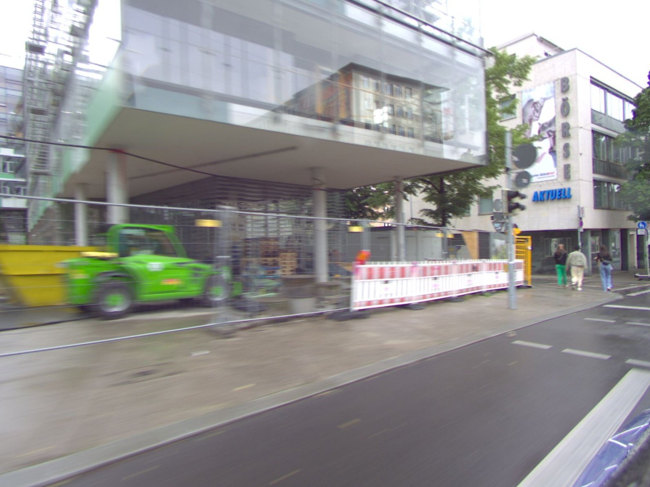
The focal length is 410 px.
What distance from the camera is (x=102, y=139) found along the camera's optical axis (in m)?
10.5

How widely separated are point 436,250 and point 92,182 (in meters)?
19.2

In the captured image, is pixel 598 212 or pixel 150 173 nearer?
pixel 150 173

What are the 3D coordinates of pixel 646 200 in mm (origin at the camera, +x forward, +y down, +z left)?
(25447, -2470, -18951)

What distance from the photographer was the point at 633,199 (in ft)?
86.1

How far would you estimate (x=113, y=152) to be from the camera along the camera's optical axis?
35.4 feet

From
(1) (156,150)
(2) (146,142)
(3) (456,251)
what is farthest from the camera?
(3) (456,251)

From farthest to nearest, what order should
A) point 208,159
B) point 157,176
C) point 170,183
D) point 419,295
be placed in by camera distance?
point 170,183
point 157,176
point 208,159
point 419,295

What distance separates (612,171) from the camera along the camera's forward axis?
2880cm

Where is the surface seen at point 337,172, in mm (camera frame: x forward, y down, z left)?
(17211, -2894, -503)

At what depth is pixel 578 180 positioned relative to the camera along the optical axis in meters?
25.8

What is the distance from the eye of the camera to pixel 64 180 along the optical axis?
54.0ft

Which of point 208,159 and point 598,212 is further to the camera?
point 598,212

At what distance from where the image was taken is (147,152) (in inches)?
476

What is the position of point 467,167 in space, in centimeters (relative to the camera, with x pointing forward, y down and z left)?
(1968, -344, -670)

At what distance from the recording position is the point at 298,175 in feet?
57.7

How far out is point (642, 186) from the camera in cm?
2557

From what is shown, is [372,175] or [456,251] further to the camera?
[456,251]

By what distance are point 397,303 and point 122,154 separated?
27.3 ft

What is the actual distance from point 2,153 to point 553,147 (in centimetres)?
6713

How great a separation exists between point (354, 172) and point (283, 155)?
4.86 meters

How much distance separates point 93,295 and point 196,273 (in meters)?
2.24

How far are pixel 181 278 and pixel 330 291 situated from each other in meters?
3.36
